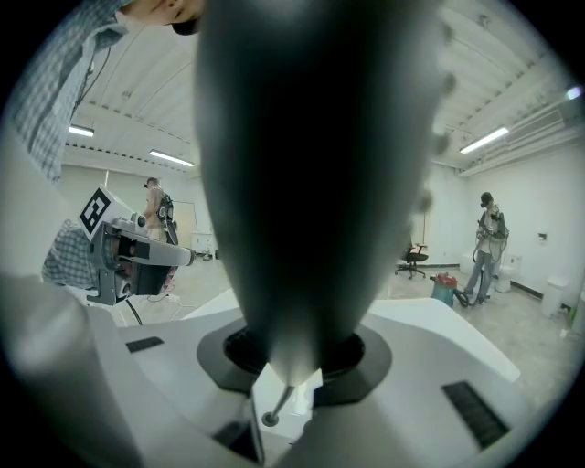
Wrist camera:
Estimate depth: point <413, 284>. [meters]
2.230 meters
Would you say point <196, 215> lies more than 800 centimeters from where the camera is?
No
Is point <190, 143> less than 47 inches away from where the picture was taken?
No
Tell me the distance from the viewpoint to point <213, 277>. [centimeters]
284.3 centimeters
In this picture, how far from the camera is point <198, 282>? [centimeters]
248.5 centimeters
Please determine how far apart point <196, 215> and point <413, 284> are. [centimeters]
723.7 centimeters
